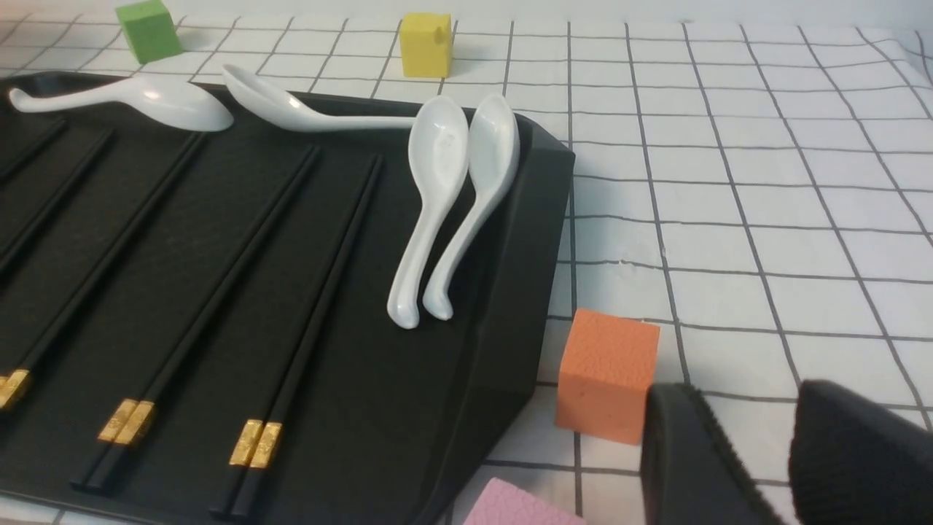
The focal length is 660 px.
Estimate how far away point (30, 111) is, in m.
0.455
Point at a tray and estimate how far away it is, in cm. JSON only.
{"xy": [173, 228], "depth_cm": 37.4}
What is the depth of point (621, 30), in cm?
57.8
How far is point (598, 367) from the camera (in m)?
0.247
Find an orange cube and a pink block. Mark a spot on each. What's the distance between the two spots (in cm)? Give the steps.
Orange cube: pixel (610, 351), depth ≈ 25.2 cm
Pink block: pixel (506, 505), depth ≈ 20.1 cm
Difference in the image plane ≈ 5.8 cm
Depth difference = 25.2 - 20.1 = 5.1 cm
Straight-line distance = sqrt(difference in the image plane^2 + depth difference^2) = sqrt(5.8^2 + 5.1^2) = 7.7 cm
